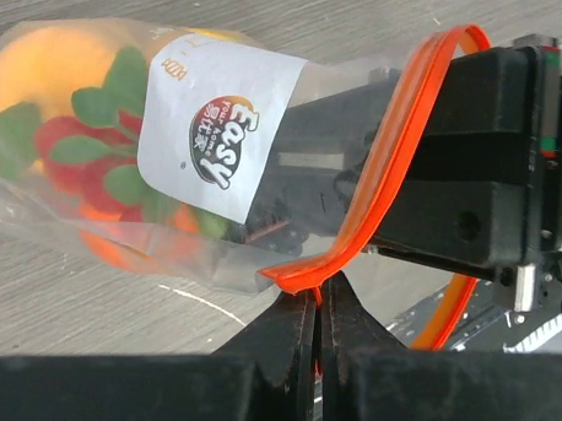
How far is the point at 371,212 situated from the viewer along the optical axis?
0.12 metres

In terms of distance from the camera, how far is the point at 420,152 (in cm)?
15.5

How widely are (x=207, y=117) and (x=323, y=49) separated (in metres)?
0.25

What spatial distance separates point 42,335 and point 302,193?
0.27 metres

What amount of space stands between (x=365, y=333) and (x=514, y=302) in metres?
0.07

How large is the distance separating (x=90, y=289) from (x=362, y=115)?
0.885 ft

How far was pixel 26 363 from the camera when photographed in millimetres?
36

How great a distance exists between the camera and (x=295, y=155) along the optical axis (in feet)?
0.49

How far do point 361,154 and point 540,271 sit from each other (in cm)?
6.3

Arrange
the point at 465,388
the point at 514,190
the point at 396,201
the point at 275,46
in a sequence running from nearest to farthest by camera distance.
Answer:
the point at 465,388
the point at 514,190
the point at 396,201
the point at 275,46

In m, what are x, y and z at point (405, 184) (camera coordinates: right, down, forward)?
(0.037, -0.008, 0.141)

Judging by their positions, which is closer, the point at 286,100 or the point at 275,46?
the point at 286,100

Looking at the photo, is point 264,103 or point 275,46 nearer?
point 264,103

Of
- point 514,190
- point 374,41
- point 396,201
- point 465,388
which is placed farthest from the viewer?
point 374,41

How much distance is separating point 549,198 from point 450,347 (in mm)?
385

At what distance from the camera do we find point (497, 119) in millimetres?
118

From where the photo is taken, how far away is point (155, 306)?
0.36 meters

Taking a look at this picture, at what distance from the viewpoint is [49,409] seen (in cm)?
3.4

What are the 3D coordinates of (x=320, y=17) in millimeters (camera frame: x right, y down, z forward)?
(32, -153, 383)

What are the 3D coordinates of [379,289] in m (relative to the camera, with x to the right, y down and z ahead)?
(0.090, 0.072, 0.433)

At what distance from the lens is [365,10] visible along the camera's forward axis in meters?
0.40

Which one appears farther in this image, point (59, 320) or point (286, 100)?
point (59, 320)

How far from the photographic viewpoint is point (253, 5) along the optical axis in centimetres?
36.3
